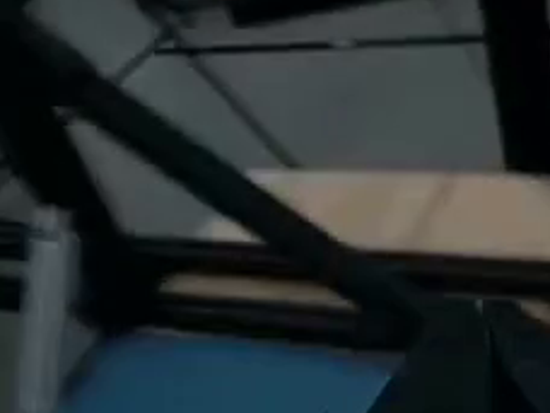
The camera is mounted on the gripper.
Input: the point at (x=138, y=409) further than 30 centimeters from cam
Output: yes
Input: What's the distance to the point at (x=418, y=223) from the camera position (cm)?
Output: 56.7 centimeters
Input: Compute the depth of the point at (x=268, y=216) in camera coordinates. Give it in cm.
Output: 45.7 centimeters
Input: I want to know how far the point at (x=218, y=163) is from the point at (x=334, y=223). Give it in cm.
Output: 16.4 centimeters
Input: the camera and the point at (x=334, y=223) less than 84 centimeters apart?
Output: yes
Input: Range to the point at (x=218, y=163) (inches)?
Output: 18.0 inches
